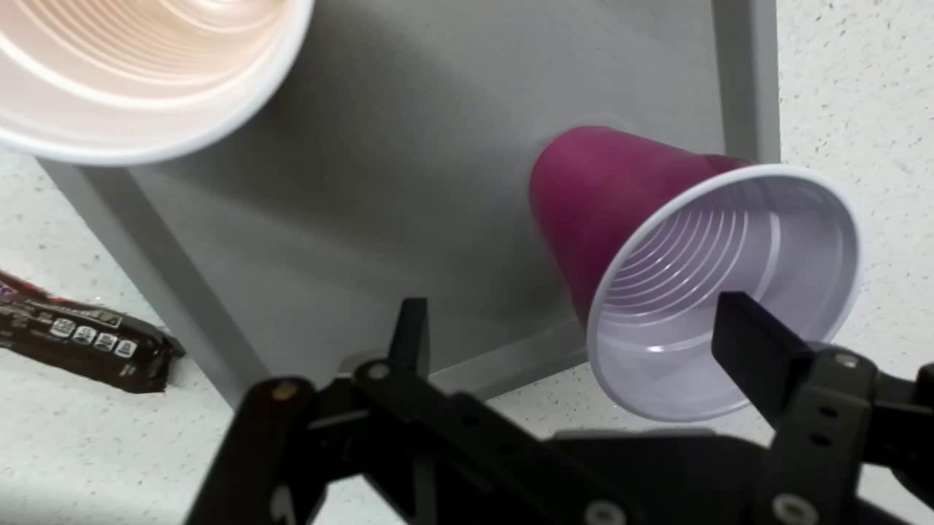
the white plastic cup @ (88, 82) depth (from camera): 13.4 centimeters.
